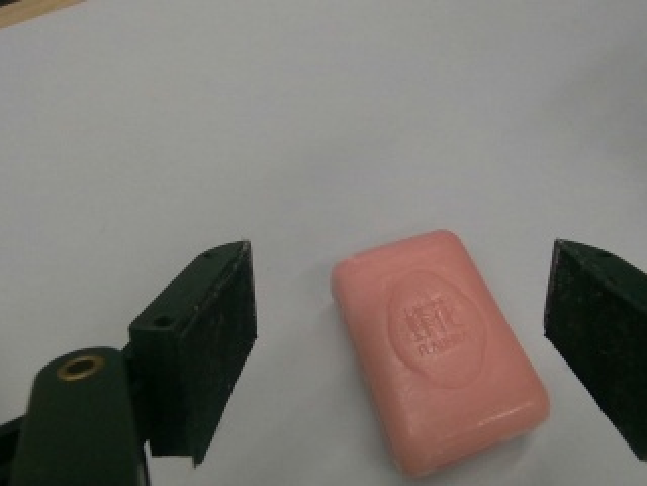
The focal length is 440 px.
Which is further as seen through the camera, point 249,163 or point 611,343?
point 249,163

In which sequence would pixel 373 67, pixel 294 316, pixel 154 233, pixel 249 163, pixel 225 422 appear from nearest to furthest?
pixel 225 422 → pixel 294 316 → pixel 154 233 → pixel 249 163 → pixel 373 67

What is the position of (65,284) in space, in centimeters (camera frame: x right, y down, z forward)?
(-10.9, 1.8, 19.4)

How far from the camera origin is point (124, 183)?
22.3 cm

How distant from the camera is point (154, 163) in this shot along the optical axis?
0.752ft

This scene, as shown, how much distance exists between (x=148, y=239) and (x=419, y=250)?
0.122m

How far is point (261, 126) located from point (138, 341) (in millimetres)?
188

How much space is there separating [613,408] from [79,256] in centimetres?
20.5

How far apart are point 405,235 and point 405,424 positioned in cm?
8.8

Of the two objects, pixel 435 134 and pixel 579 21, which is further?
pixel 579 21

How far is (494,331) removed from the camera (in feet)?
0.473

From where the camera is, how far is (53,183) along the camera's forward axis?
0.225m

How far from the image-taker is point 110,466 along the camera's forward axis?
0.050 m

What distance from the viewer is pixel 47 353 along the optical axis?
178 mm

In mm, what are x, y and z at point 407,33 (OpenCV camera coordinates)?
(55, -136, 281)

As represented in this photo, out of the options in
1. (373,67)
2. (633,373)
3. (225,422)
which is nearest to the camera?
(633,373)

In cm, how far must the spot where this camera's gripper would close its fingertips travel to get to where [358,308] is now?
4.4

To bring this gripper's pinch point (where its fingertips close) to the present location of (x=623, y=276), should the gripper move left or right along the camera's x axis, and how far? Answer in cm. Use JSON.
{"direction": "right", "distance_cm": 3.9}

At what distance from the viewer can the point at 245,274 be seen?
0.096m

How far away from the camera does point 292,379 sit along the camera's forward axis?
0.166 m

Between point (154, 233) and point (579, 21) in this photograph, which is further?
point (579, 21)

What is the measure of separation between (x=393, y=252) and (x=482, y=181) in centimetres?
8.0

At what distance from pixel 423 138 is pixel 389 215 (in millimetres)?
54

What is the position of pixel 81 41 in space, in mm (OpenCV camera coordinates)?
(-153, -128, 289)

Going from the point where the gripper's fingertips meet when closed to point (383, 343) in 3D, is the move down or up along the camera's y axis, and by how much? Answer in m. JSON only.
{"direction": "down", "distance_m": 0.026}

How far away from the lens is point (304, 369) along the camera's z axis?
168 millimetres

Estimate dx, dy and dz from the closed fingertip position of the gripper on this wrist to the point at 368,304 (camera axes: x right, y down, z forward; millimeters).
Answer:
(-2, 14, 40)
